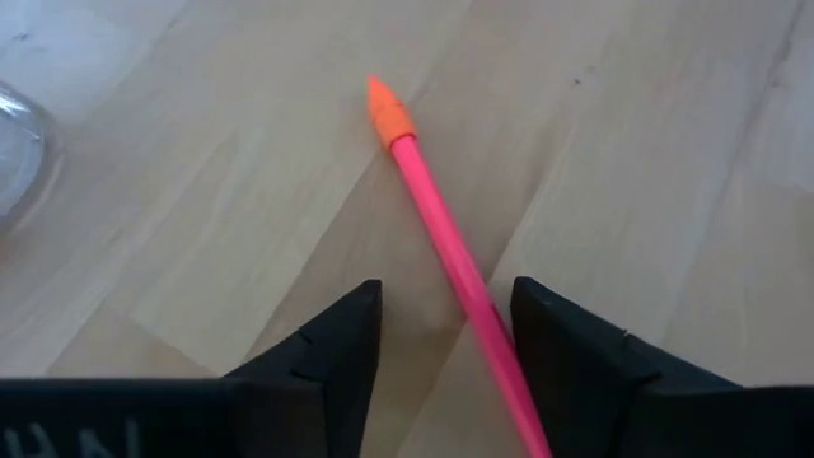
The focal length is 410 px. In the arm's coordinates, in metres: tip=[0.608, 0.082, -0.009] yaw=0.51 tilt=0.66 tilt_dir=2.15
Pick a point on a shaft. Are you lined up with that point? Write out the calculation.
Shaft: pixel (477, 286)
Spot straight below the gripper: (448, 304)
Gap right in the picture ≈ 0.005 m
Gap up in the picture ≈ -0.001 m
Picture right, in the arm's axes = (cos(yaw), sin(yaw)) = (cos(0.51), sin(0.51)) = (0.873, 0.488)
Picture up, in the arm's axes = (-sin(yaw), cos(yaw)) = (-0.488, 0.873)
Move = gap right × picture right + gap up × picture up = 0.005 × (0.873, 0.488) + (-0.001) × (-0.488, 0.873) = (0.005, 0.002) m
New position = tip + move = (0.608, 0.082) + (0.005, 0.002) = (0.613, 0.084) m
Distance to move = √(0.005² + 0.002²) = 0.005 m
Lined up (within 0.02 m)? 0.005 < 0.02, so yes
